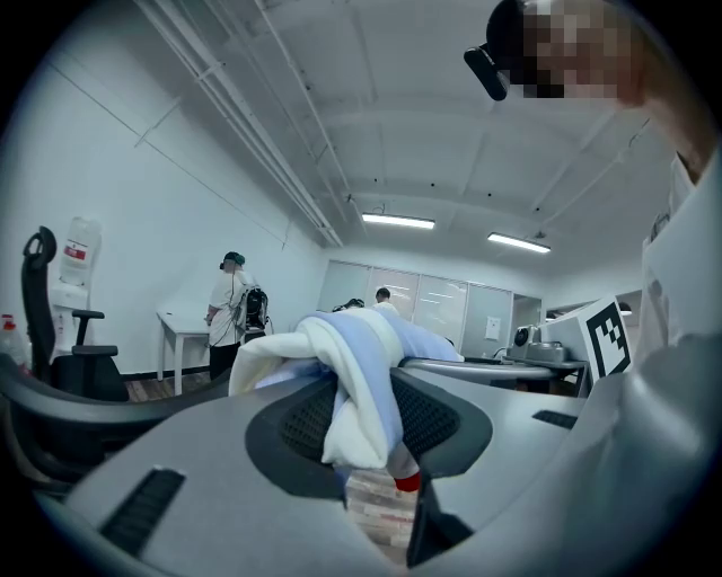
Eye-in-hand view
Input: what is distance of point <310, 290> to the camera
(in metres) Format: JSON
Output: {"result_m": 3.70}
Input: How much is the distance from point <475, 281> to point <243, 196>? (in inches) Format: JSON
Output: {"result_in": 165}
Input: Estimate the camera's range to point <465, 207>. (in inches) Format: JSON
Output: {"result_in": 99}
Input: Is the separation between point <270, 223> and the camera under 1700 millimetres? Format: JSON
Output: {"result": false}
